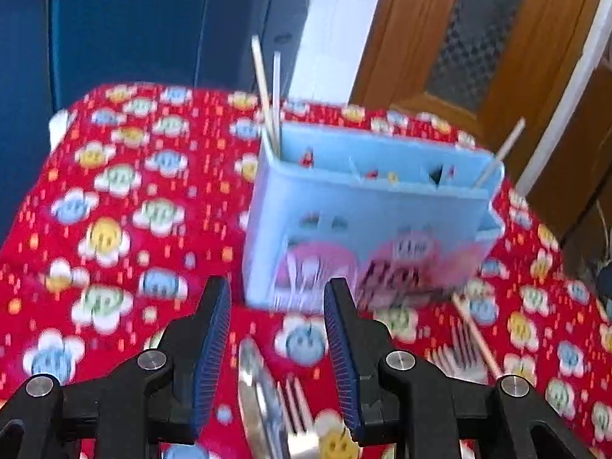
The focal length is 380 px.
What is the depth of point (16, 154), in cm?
57.2
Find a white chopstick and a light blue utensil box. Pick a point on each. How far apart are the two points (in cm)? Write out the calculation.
White chopstick: pixel (490, 171), depth ≈ 27.6 cm
Light blue utensil box: pixel (407, 241), depth ≈ 23.1 cm
Gap in the image plane ≈ 10.1 cm
Depth gap = 27.6 - 23.1 = 4.5 cm
Straight-line distance = √(gap in the image plane² + depth gap²) = √(10.1² + 4.5²) = 11.1 cm
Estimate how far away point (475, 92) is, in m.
1.418
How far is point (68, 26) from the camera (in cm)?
55.4
